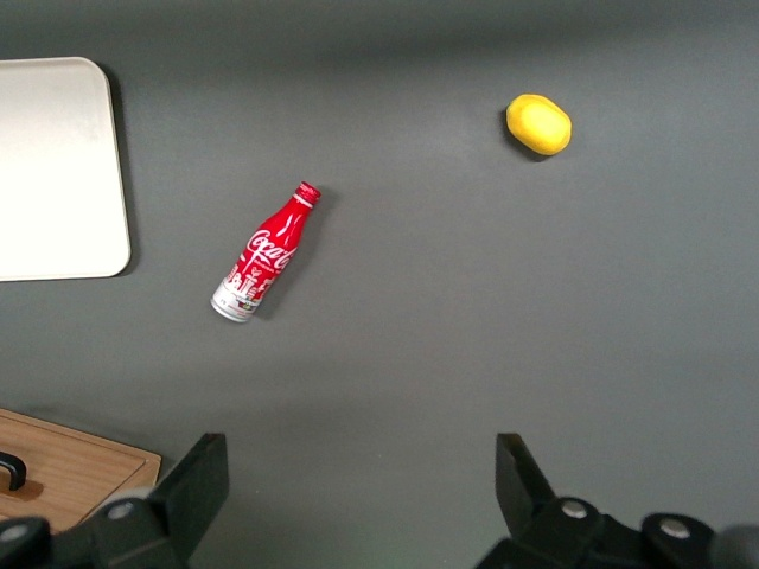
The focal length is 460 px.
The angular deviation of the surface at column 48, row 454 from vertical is 0°.
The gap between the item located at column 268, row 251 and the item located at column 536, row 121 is 234 millimetres.
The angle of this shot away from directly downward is 8°.
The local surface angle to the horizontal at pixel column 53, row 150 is 0°.
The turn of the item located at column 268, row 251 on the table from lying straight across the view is 53°.
